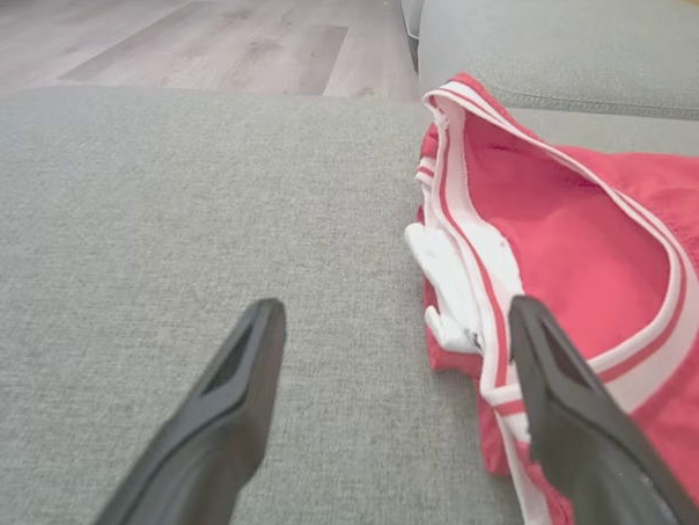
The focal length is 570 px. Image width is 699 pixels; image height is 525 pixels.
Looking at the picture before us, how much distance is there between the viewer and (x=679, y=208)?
215 millimetres

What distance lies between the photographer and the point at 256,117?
1.283 feet

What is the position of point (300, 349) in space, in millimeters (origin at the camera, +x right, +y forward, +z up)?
(-17, 203, -31)

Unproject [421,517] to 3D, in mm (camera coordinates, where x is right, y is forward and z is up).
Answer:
(20, 156, -71)

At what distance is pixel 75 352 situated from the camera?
203 millimetres

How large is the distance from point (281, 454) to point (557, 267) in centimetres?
11.8

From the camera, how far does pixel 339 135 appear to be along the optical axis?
1.170 ft

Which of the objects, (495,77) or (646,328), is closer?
(646,328)

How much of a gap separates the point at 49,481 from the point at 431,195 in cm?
17.3

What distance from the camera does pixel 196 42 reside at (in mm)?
1985

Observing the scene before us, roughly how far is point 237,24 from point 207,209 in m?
2.173

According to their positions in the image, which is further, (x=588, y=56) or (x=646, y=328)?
(x=588, y=56)

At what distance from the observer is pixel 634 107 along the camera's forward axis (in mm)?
599

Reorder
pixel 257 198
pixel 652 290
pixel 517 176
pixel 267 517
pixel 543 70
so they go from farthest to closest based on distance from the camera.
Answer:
pixel 543 70 → pixel 257 198 → pixel 517 176 → pixel 652 290 → pixel 267 517

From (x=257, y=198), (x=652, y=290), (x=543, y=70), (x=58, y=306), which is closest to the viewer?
(x=652, y=290)

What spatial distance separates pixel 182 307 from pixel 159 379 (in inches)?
1.36

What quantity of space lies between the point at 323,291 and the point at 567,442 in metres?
0.156

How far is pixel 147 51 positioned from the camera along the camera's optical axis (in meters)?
1.855

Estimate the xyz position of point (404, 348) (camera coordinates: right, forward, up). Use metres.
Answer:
(0.020, 0.203, -0.031)

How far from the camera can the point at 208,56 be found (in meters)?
1.849

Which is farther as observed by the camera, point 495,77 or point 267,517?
point 495,77

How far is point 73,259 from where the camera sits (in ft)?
0.804

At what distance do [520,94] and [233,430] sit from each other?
610 mm
